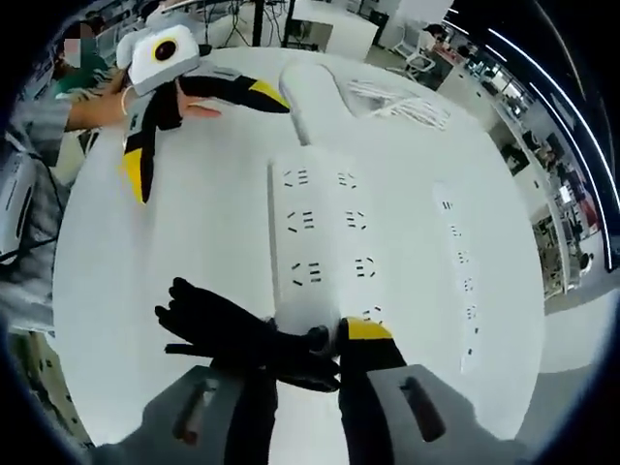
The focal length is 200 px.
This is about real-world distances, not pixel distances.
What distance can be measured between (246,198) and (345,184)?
0.108 meters

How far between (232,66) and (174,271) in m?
0.420

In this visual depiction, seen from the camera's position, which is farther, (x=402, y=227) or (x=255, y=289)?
(x=402, y=227)

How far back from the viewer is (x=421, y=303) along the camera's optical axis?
202 mm

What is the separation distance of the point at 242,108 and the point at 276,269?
0.244 metres

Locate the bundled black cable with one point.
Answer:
(228,328)

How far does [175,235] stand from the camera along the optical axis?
7.10 inches

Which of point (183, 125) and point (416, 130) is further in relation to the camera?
point (416, 130)

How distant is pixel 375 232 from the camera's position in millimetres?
219

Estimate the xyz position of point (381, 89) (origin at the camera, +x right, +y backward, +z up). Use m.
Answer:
(0.137, -0.297, 0.267)

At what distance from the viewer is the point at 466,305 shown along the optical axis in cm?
21.4

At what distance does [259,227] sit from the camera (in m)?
0.207

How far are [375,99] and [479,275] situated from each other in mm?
352

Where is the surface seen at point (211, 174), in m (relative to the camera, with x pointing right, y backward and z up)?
(-0.111, -0.213, 0.067)

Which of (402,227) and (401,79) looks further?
(401,79)

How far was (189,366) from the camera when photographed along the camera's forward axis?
139 millimetres

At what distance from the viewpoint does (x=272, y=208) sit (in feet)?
0.689

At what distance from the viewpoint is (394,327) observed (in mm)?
187
